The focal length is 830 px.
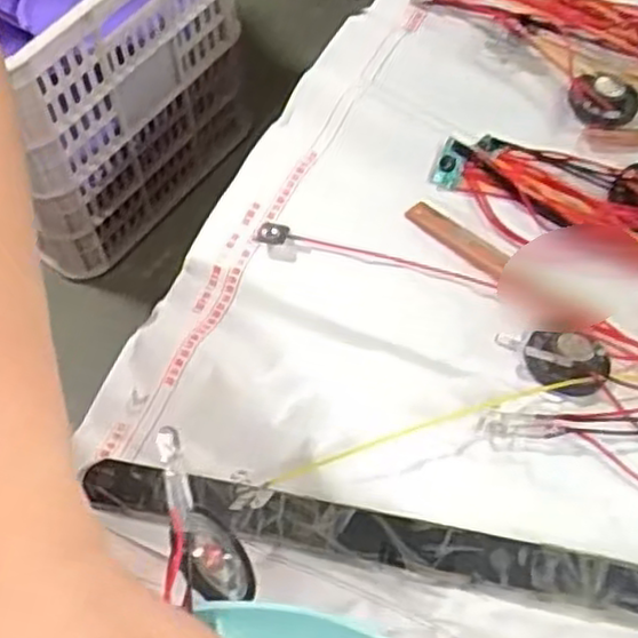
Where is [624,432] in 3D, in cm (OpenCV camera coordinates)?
(9.8, 3.7, 27.0)

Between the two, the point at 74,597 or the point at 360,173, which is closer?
the point at 74,597

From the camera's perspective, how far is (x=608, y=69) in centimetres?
36.8

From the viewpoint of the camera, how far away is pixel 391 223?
31.9cm

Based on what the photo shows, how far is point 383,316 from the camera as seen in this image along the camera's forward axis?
299 mm

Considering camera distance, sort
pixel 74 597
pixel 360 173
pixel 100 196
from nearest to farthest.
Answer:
pixel 74 597
pixel 360 173
pixel 100 196

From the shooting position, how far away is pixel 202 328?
30.4 cm

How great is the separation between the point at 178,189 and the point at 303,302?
0.998 meters

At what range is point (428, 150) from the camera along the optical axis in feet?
1.109

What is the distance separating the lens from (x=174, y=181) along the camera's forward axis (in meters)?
1.253

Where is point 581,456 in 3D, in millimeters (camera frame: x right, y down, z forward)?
(85, 45, 272)

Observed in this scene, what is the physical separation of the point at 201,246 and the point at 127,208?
91.4 cm

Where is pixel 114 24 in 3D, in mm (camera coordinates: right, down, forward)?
(-248, -355, 1025)

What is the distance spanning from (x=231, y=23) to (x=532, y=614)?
3.647 feet

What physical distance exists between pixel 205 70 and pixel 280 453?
1032 mm

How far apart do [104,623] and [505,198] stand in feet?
0.772

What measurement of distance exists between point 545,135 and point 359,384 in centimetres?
14.1

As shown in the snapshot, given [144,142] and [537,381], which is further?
[144,142]

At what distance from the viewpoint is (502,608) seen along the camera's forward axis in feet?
0.830

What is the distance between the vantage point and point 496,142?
1.127 ft

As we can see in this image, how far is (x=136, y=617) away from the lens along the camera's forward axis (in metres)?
0.155

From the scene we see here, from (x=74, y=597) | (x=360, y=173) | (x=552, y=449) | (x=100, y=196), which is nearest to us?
(x=74, y=597)

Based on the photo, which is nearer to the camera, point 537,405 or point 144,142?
point 537,405
